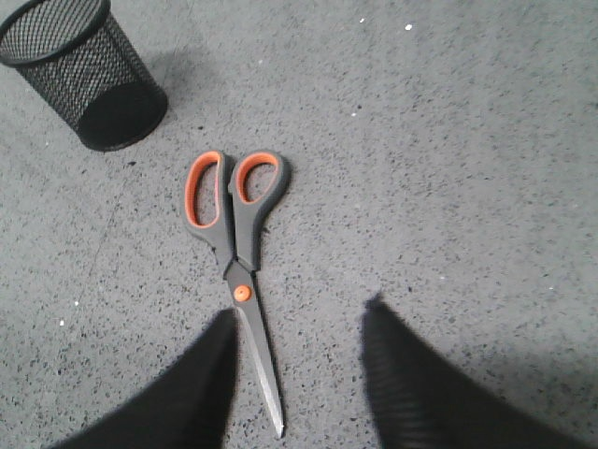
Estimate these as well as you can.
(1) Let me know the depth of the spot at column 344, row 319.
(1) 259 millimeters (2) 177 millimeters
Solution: (1) 259 millimeters
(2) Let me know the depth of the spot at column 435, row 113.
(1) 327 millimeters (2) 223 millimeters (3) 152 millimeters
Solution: (1) 327 millimeters
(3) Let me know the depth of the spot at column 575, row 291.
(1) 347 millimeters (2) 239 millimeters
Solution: (2) 239 millimeters
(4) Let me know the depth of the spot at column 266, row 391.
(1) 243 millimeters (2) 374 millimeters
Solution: (1) 243 millimeters
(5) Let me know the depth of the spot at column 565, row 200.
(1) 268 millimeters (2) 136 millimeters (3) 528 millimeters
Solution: (1) 268 millimeters
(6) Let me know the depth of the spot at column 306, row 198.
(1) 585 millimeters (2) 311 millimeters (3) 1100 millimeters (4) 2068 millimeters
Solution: (2) 311 millimeters
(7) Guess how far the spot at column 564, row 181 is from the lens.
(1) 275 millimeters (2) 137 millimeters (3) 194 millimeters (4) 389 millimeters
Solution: (1) 275 millimeters
